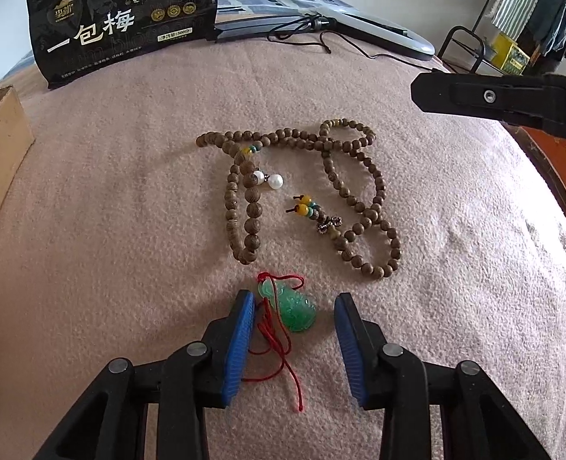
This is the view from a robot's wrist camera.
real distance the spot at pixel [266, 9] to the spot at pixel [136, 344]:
61 cm
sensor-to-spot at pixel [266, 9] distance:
42 cm
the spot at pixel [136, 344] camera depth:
10 cm
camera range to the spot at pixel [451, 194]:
18 cm
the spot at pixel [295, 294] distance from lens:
13 cm
